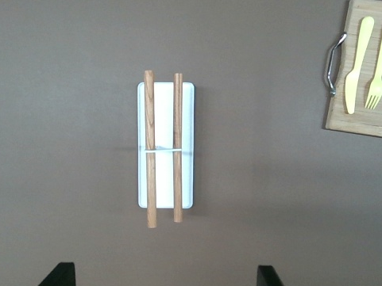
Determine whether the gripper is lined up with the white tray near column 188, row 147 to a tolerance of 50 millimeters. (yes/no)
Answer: no
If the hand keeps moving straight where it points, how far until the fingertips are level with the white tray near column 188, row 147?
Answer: 0.43 meters
